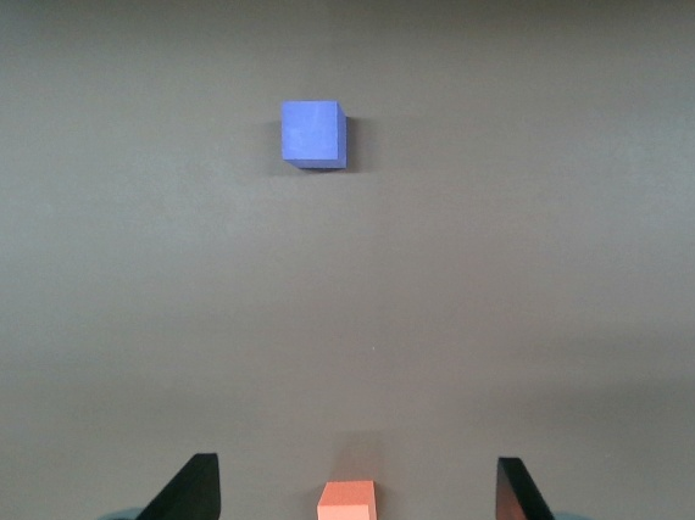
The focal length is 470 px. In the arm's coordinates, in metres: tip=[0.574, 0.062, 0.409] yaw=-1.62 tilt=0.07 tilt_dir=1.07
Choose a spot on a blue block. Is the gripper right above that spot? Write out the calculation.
Blue block: pixel (312, 124)
Going straight down, the gripper lands at: (401, 313)
Error right in the picture ≈ -0.090 m
Error up in the picture ≈ 0.211 m
Picture right, in the arm's axes = (cos(yaw), sin(yaw)) = (cos(-1.62), sin(-1.62)) = (-0.049, -0.999)
Picture up, in the arm's axes = (-sin(yaw), cos(yaw)) = (0.999, -0.049)
Move = error right · picture right + error up · picture up = -0.090 · (-0.049, -0.999) + 0.211 · (0.999, -0.049) = (0.215, 0.080) m
New position = tip + move = (0.574, 0.062) + (0.215, 0.080) = (0.789, 0.142) m
Distance to move = √(0.215² + 0.080²) = 0.229 m
Lined up (within 0.02 m)? 0.229 ≥ 0.02, so no
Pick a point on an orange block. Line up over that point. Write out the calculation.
Orange block: pixel (348, 502)
Going straight down, the gripper lands at: (401, 313)
Error right in the picture ≈ -0.065 m
Error up in the picture ≈ -0.220 m
Picture right, in the arm's axes = (cos(yaw), sin(yaw)) = (cos(-1.62), sin(-1.62)) = (-0.049, -0.999)
Picture up, in the arm's axes = (-sin(yaw), cos(yaw)) = (0.999, -0.049)
Move = error right · picture right + error up · picture up = -0.065 · (-0.049, -0.999) + (-0.220) · (0.999, -0.049) = (-0.217, 0.076) m
New position = tip + move = (0.574, 0.062) + (-0.217, 0.076) = (0.357, 0.138) m
Distance to move = √((-0.217)² + 0.076²) = 0.230 m
Lined up already (within 0.02 m)? 0.230 ≥ 0.02, so no
